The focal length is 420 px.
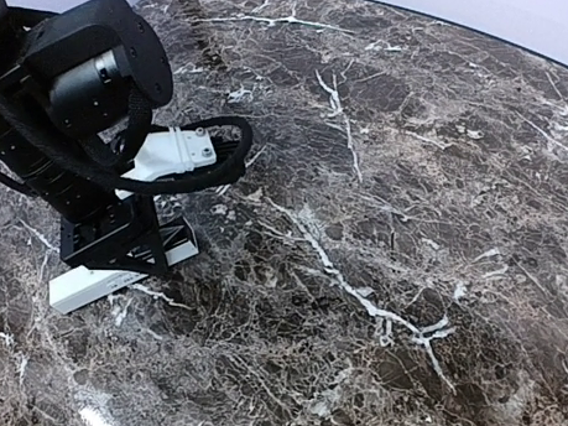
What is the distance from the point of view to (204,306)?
1.123ft

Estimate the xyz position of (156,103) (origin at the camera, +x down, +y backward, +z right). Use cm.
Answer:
(-5.8, -21.1, -6.6)

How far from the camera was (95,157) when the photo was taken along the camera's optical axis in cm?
24.8

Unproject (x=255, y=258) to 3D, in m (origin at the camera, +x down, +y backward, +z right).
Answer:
(0.038, -0.357, -0.024)

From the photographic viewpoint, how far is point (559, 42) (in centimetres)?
41.8

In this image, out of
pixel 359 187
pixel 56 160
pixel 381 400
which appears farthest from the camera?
pixel 359 187

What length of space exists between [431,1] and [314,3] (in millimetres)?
166

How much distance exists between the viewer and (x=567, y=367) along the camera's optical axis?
25.3 centimetres

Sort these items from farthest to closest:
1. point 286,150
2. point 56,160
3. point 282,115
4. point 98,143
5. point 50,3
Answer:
point 50,3, point 282,115, point 286,150, point 98,143, point 56,160

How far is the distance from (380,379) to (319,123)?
0.258 meters

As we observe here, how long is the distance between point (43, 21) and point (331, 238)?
0.268 meters

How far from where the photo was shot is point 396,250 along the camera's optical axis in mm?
334

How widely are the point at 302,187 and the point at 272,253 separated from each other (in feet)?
0.231

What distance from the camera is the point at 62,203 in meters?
0.260

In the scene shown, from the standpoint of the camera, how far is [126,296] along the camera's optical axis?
0.363 m

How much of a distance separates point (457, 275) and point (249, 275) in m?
0.170

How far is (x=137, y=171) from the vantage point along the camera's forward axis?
0.275 m

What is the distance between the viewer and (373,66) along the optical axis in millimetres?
462

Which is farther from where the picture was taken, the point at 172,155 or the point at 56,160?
the point at 172,155

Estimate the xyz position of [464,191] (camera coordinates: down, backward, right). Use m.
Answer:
(-0.021, -0.351, 0.159)

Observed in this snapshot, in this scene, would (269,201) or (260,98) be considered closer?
(269,201)

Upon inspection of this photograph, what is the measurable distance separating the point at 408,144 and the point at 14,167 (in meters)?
0.332

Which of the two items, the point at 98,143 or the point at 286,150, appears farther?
the point at 286,150
